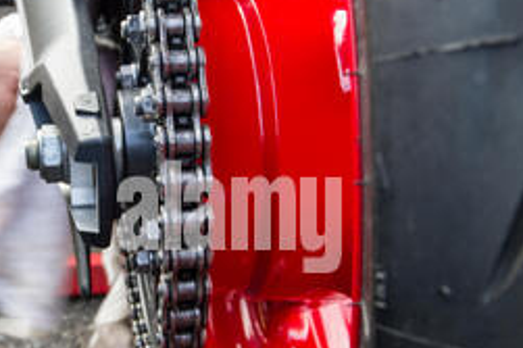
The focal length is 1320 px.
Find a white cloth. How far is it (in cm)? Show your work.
Position in the image: (11, 232)
Edge pixels: (7, 19), (11, 332)
Size in the image = sqrt((11 - 7)**2 + (332 - 19)**2) = 313 px
Physical size ~ 17.0 cm
Distance from the camera = focal length * physical size / size in the image = 1320 * 17.0 / 313 = 71.7 cm
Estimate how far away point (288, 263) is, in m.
0.620
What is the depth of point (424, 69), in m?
0.461
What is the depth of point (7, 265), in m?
0.716
